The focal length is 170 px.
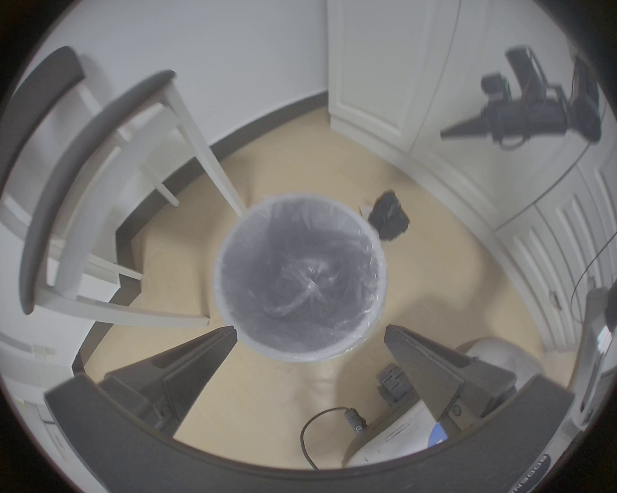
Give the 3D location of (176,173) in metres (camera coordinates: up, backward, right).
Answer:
(0.300, -0.536, -0.536)

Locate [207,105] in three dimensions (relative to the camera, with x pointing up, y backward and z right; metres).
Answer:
(0.525, -0.443, -0.374)

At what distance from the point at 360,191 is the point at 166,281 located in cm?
73.1

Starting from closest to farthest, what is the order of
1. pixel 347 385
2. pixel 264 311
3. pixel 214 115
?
pixel 264 311 → pixel 347 385 → pixel 214 115

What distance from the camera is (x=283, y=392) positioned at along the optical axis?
1.091 feet

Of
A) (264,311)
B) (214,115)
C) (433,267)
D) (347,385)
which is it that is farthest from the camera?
(214,115)

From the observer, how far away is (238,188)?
1.887 feet

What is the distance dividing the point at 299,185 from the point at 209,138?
1.438ft

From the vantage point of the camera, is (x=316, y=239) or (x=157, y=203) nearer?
(x=316, y=239)

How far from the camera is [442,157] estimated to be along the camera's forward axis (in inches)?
15.50

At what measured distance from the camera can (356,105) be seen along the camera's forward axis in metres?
0.494

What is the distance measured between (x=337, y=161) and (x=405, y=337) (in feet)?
2.137

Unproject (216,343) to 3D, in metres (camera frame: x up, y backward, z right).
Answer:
(-0.049, -0.070, -0.046)

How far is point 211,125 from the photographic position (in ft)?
1.681

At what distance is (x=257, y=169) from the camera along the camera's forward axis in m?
0.605

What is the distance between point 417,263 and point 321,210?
379 mm

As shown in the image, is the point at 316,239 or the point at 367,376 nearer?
the point at 316,239

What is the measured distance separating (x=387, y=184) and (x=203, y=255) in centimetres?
67.6

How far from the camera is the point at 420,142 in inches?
16.52

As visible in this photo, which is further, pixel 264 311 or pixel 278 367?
pixel 278 367

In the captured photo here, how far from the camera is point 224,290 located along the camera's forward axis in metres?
0.207

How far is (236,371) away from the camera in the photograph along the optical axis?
1.158 ft

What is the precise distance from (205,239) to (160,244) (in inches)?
8.91
